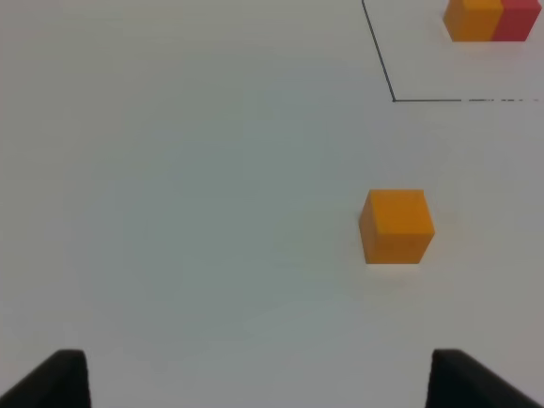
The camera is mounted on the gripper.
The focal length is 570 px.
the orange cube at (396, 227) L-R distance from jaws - 0.096 m to the right.
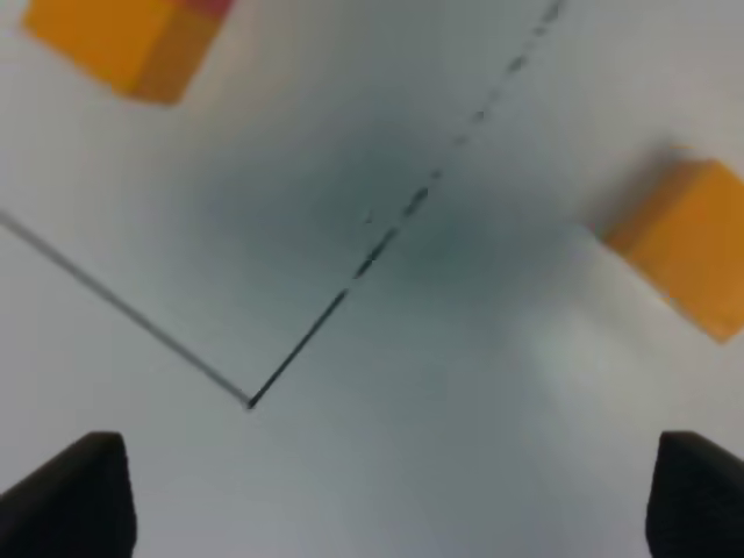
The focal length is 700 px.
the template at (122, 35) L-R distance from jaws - 0.086 m to the left.
